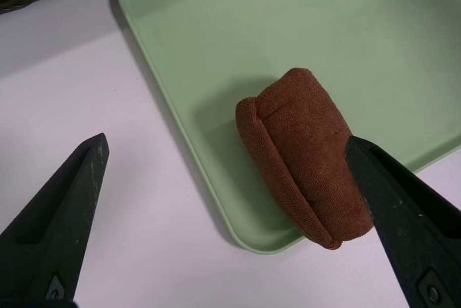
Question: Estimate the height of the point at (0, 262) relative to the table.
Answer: 19.0 cm

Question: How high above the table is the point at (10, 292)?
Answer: 19.6 cm

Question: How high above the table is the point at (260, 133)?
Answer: 5.8 cm

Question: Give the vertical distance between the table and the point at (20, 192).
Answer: 0.0 cm

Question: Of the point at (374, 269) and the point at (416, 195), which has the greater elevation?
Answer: the point at (416, 195)

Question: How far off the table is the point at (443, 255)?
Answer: 20.2 cm

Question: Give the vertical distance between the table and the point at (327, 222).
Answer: 5.8 cm

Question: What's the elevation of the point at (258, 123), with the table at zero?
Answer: 6.0 cm

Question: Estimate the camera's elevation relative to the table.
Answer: 26.7 cm

